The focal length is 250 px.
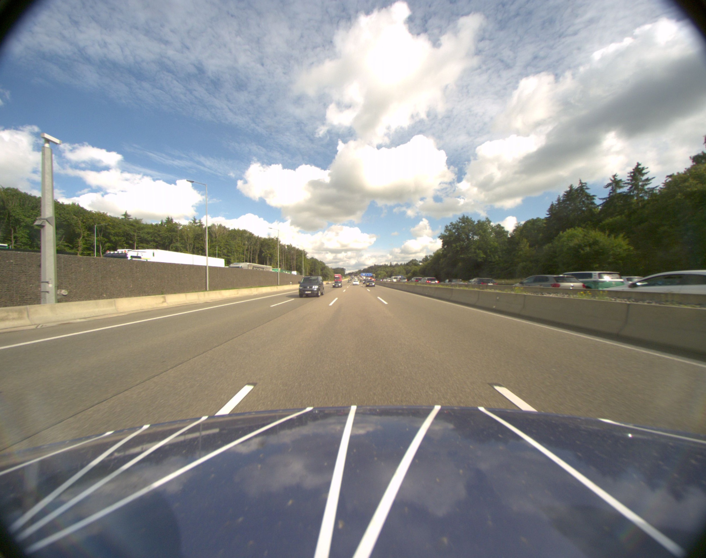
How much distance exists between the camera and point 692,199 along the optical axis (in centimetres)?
2614

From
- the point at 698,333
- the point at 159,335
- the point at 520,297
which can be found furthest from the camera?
the point at 520,297

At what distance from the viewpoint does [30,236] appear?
77634 millimetres

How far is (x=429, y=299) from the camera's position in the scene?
1776 cm

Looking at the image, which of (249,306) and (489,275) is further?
(489,275)

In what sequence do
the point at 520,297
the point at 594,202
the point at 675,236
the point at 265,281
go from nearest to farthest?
the point at 520,297 < the point at 675,236 < the point at 265,281 < the point at 594,202

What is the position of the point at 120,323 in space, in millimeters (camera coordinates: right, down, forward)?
(-10558, 1857, 11207)

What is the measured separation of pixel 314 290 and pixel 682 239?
37.8m

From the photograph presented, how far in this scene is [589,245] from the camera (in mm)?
35941

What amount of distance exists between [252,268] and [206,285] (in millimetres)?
20743

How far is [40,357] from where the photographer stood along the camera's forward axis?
6012 millimetres

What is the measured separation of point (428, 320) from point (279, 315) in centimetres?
687

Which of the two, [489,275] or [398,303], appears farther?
[489,275]

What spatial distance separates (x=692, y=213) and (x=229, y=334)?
46777mm

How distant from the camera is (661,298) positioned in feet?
20.2

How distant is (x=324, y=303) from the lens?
17741 mm

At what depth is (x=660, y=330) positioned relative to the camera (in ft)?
16.9

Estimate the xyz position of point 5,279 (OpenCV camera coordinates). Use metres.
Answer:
(-16.70, -0.08, 11.85)

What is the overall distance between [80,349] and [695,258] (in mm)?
45578

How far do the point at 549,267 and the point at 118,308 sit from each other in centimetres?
6894

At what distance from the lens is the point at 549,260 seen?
54133mm

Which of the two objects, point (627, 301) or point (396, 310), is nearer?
point (627, 301)

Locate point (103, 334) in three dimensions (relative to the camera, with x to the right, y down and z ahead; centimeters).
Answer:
(-874, 183, 865)
